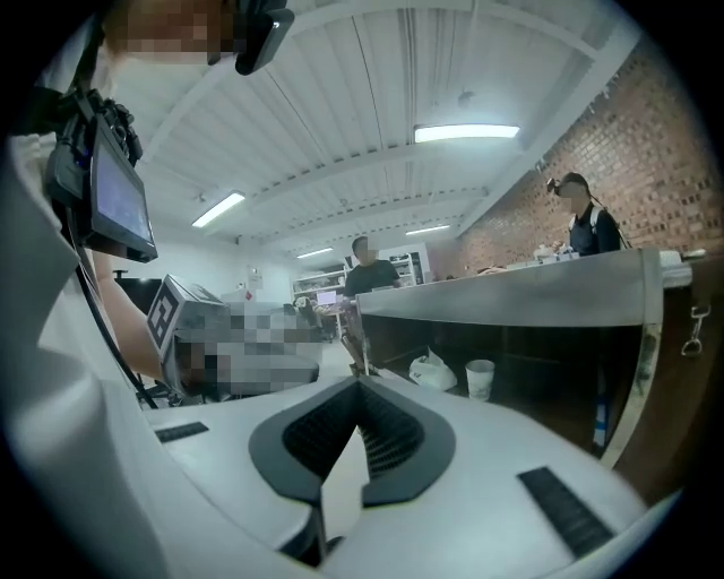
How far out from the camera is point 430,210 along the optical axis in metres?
3.37

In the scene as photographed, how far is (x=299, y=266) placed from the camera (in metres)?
4.78

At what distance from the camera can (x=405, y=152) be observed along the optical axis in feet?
5.67

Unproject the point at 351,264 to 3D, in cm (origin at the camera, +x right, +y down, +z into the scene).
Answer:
(-25.8, -60.3, 433.4)

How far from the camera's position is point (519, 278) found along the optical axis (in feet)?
0.56

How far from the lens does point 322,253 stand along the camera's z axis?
4.52 meters

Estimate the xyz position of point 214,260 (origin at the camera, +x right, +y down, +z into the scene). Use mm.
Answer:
(-3042, -556, 2858)

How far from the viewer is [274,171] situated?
1.86m

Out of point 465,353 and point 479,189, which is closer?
point 465,353

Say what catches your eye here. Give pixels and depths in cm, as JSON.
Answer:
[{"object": "pack", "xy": [433, 371], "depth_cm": 44.0}, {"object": "cup", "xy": [481, 379], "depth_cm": 30.8}]

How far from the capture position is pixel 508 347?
1.609 feet

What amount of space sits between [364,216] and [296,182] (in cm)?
149.1

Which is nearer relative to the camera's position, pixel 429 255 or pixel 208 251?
pixel 208 251

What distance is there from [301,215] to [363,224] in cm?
139.0

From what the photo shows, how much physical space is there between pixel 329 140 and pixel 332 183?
2.552 feet

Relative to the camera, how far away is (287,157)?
5.516ft

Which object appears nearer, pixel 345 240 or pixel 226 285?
pixel 226 285

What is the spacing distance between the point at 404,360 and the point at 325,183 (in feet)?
8.40
